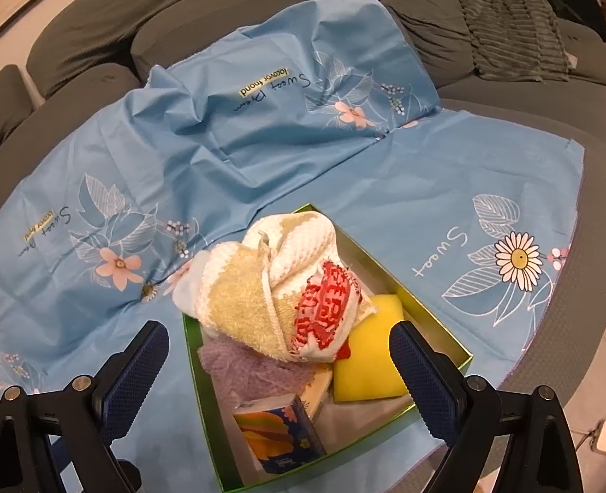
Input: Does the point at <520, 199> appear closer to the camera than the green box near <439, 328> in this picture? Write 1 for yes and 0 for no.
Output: 0
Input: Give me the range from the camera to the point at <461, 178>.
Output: roughly 37.8 cm
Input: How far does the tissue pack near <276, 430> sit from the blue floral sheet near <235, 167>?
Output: roughly 45.8 cm
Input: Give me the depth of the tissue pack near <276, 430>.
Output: roughly 17.9 cm
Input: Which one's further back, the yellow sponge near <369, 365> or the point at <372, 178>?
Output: the point at <372, 178>
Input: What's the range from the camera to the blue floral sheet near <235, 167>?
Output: roughly 51.9 cm
